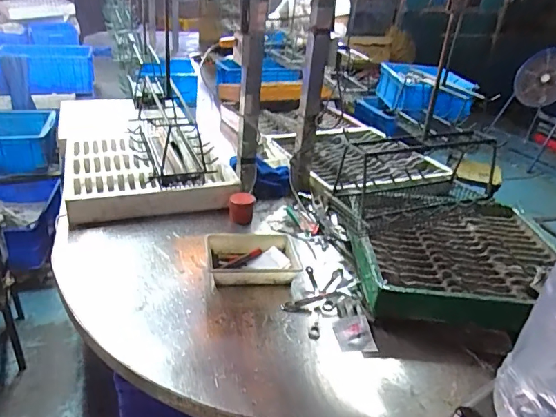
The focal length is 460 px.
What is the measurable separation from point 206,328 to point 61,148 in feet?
3.543

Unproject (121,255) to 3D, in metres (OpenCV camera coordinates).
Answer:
(-0.418, 0.127, 1.199)

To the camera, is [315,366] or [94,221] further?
[94,221]

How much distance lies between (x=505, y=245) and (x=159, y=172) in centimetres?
94.8

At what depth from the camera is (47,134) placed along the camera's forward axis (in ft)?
5.478

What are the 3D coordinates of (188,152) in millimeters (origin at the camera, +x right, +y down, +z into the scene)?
(-224, -138, 1127)

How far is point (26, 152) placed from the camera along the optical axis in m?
1.657

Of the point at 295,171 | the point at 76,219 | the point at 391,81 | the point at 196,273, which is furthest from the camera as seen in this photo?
the point at 391,81

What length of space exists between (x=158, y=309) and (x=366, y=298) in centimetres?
49.2

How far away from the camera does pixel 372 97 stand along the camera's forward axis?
2.402 m

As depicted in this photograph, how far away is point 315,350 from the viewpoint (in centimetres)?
99.1

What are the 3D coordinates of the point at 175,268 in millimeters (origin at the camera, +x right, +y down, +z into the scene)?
(-270, 158, 1185)

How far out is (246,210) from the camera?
141.1 centimetres

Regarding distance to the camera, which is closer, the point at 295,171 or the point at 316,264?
the point at 316,264

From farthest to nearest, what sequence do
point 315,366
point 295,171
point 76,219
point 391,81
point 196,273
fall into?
1. point 391,81
2. point 295,171
3. point 76,219
4. point 196,273
5. point 315,366

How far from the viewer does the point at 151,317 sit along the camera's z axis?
1.015 meters

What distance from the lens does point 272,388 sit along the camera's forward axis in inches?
34.64

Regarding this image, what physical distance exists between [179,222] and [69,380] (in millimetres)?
738

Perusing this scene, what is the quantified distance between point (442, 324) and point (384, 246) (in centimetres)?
25.6

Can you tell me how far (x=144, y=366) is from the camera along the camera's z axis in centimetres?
89.0

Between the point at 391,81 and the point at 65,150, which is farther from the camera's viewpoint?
the point at 391,81

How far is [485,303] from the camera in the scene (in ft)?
3.398

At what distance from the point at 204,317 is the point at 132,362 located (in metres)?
0.200
